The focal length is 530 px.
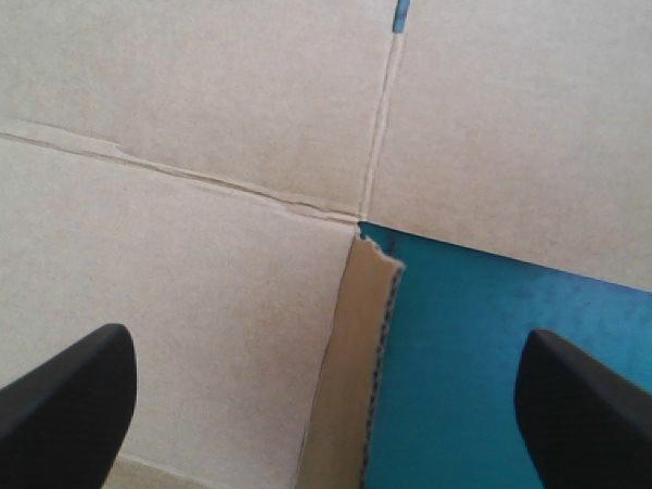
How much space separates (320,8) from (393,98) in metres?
0.036

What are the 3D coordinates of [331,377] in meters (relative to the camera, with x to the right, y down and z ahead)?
(0.002, 0.045, 0.185)

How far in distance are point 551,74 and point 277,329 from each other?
0.123 metres

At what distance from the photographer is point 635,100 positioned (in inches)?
6.13

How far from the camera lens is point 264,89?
176mm

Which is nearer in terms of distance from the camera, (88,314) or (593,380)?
(593,380)

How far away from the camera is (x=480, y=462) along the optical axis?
193 millimetres

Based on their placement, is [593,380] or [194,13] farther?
[194,13]

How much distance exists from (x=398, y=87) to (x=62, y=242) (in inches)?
5.40

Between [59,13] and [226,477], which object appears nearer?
[59,13]

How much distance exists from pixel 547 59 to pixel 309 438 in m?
0.151

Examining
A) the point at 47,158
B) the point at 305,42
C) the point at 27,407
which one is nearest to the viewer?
the point at 27,407

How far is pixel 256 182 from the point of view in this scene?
184 millimetres

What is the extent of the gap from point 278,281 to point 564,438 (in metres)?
0.110

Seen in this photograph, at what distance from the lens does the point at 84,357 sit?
0.101 metres

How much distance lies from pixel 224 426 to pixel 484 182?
0.436 feet

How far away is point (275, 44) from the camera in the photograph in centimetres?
17.1

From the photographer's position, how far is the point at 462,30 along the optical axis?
16.0 cm

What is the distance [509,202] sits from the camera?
0.169 meters

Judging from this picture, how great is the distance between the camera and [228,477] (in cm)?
21.5

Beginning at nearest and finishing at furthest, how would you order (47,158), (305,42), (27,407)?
(27,407) < (305,42) < (47,158)

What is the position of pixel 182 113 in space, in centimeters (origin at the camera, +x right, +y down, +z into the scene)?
(-4.9, -4.5, 18.3)

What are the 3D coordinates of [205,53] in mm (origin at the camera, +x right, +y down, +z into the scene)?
(-40, -64, 176)
